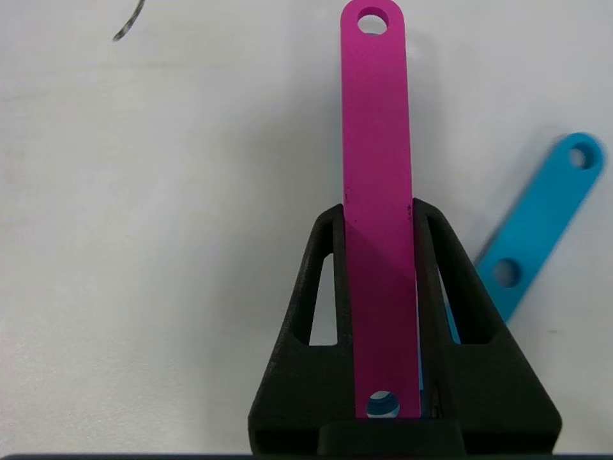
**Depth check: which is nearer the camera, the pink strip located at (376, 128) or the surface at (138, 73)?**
the pink strip located at (376, 128)

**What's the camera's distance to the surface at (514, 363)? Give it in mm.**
about 78 millimetres

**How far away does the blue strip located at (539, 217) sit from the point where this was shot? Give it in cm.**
about 13.2 centimetres

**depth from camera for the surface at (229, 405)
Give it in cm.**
about 13.1 centimetres

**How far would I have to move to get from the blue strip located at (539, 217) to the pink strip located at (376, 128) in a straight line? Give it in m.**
about 0.063 metres

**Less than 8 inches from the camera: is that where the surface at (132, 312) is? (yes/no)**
yes

